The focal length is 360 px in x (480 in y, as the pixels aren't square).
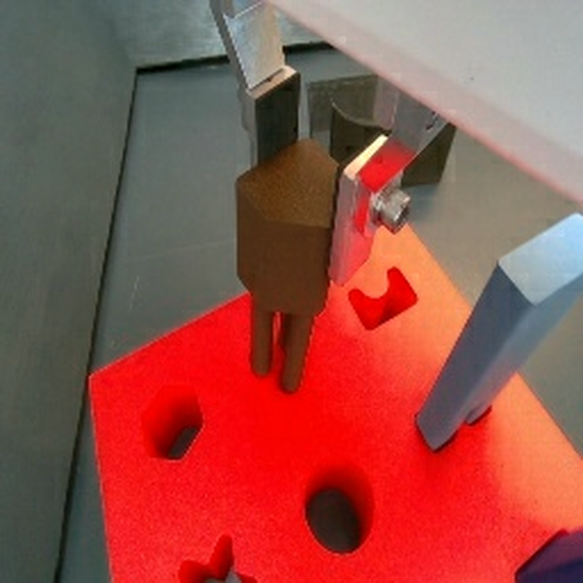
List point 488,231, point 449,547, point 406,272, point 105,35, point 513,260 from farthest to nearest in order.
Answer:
point 105,35 → point 488,231 → point 406,272 → point 449,547 → point 513,260

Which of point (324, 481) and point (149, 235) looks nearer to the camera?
point (324, 481)

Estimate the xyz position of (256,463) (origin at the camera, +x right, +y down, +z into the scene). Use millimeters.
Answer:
(-15, 67, 189)

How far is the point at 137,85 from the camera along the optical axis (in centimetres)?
46.1

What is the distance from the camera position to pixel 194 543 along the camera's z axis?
172 mm

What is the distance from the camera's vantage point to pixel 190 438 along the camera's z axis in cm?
23.6

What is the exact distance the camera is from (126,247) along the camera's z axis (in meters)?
0.33

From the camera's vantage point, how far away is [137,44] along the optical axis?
0.46 meters

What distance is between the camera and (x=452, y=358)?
15.3cm

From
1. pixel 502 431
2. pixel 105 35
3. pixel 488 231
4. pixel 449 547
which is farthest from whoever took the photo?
pixel 105 35

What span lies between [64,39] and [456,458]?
0.46 metres

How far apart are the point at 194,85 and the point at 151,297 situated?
0.26m

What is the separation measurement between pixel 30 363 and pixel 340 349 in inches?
8.06

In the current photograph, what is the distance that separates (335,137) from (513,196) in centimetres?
18.8

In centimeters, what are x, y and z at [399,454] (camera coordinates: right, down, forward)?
(6.1, 6.4, 18.8)

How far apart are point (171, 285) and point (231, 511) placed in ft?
0.56

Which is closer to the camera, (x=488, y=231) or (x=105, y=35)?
(x=488, y=231)

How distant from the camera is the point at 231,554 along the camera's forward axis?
18.5cm

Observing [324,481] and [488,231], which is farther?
[488,231]

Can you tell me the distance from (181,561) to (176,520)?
1.4 centimetres

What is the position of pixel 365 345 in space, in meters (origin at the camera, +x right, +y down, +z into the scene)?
(0.050, 0.024, 0.219)

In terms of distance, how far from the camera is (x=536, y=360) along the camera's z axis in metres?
0.27

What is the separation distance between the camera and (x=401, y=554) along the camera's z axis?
16.7cm
